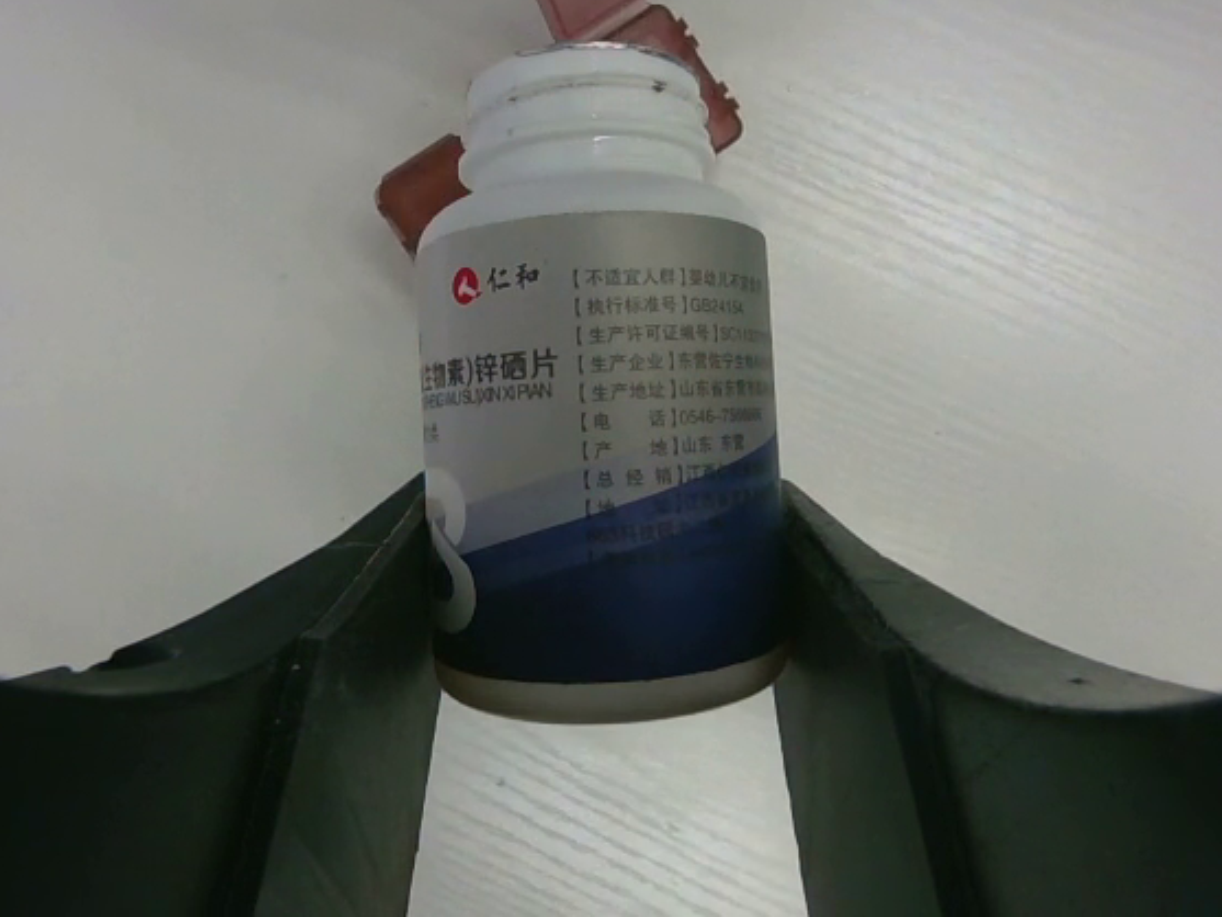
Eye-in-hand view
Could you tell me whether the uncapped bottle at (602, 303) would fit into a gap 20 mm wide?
no

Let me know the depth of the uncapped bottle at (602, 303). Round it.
10 cm or so.

